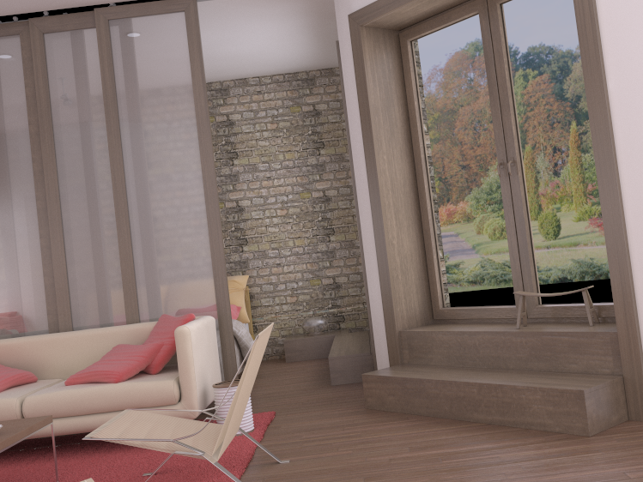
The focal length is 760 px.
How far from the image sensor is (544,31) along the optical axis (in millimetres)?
4799

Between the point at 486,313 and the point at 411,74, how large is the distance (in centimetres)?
189

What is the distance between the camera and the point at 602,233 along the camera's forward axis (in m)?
4.59

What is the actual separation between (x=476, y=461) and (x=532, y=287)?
1641 mm

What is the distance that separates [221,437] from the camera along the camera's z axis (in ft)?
12.2

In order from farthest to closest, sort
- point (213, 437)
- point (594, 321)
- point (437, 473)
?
1. point (594, 321)
2. point (213, 437)
3. point (437, 473)

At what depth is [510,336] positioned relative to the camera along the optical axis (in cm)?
476

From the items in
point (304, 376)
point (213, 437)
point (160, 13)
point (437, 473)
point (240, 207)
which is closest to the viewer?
point (437, 473)

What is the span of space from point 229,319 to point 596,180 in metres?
2.88

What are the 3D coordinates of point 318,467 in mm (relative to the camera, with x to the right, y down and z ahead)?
(-16, 1175, 3986)

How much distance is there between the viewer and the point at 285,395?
20.5 feet

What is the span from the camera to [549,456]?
3648 millimetres

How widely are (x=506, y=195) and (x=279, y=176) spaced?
13.2 feet

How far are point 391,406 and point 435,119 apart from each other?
2.11 meters

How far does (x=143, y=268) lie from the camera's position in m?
5.94

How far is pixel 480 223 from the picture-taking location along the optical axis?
5.36 meters

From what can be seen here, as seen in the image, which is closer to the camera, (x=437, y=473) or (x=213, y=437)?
(x=437, y=473)

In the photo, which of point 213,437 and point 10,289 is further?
point 10,289

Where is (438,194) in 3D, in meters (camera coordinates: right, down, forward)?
(0.87, -0.35, 5.66)

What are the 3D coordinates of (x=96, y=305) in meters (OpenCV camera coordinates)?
(-1.74, 0.50, 6.00)

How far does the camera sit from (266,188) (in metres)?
8.75

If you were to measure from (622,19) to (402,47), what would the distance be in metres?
2.11
